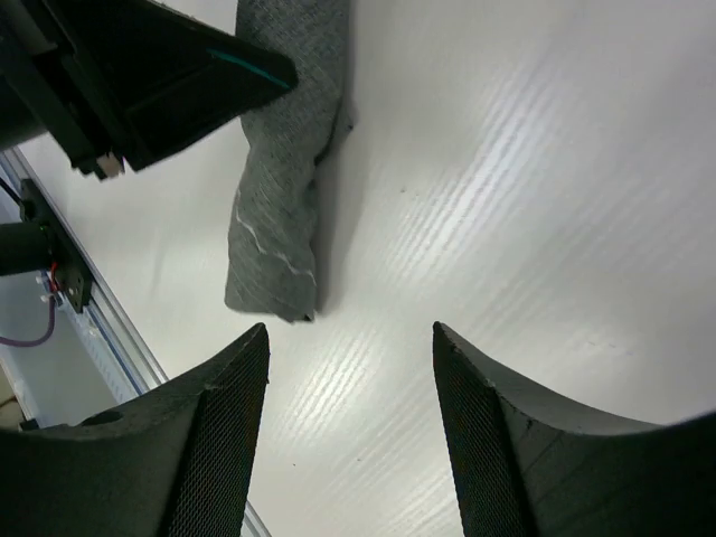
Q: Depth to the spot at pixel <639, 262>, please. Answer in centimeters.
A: 16.0
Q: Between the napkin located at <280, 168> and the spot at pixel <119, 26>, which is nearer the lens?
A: spot at pixel <119, 26>
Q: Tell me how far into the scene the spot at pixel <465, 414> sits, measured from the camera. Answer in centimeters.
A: 10.5
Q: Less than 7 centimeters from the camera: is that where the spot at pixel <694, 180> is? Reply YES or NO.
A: NO
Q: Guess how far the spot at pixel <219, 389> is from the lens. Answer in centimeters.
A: 9.1
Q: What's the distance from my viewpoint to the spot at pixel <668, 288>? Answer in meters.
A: 0.156
